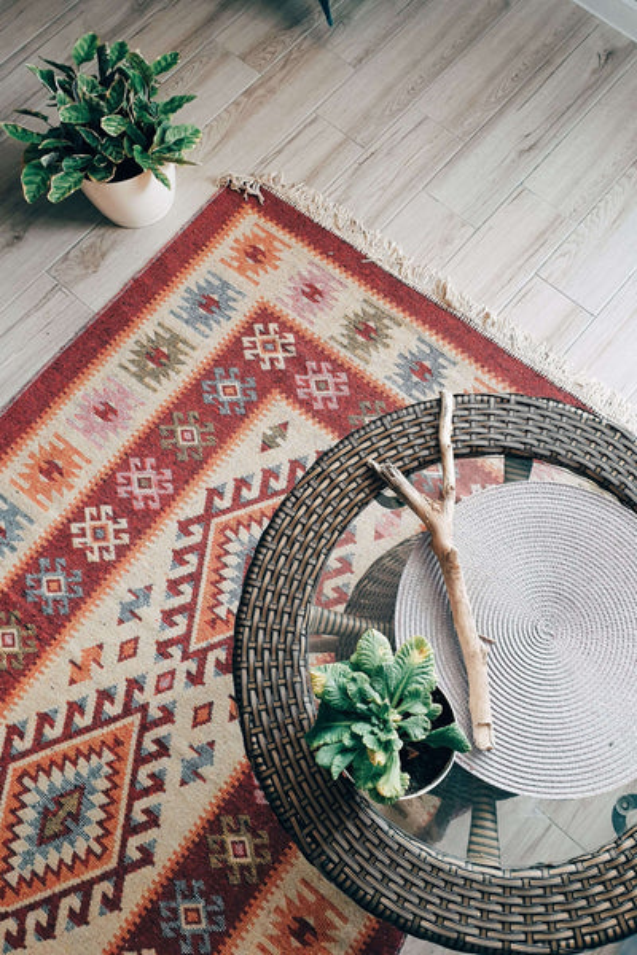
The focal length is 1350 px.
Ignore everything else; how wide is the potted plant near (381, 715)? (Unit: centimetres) 15.0 centimetres.
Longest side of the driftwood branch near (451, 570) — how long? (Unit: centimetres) 41.4 centimetres.
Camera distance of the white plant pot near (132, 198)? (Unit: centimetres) 213.8 centimetres.
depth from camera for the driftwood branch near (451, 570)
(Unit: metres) 1.558 metres.
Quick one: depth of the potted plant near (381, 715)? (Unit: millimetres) 1423 millimetres.
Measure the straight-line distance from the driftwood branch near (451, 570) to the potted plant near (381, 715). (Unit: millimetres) 215 millimetres.
